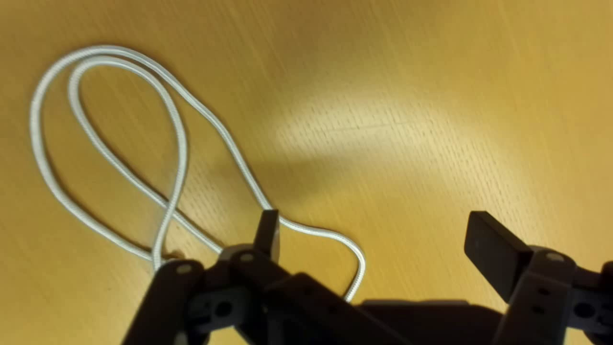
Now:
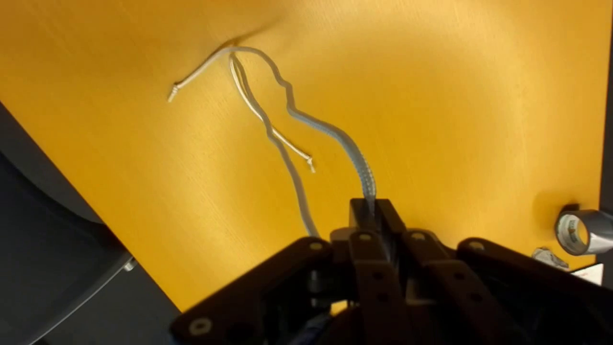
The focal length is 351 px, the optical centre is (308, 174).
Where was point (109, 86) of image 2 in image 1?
out of view
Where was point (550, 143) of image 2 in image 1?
out of view
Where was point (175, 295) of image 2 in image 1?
out of view
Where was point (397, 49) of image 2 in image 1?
[462, 222]
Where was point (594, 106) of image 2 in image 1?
out of view
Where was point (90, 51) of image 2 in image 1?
out of view
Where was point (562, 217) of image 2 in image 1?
out of view
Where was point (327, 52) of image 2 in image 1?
[351, 231]
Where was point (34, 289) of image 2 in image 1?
out of view
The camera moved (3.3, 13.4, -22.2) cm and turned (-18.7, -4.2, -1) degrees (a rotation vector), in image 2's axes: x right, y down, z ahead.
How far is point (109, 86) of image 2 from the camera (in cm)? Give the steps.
In image 1: out of view, so can't triangulate
Depth by eye ≈ 52.8 cm
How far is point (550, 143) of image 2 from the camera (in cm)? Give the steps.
In image 1: out of view, so can't triangulate
Depth by eye ≈ 65.9 cm
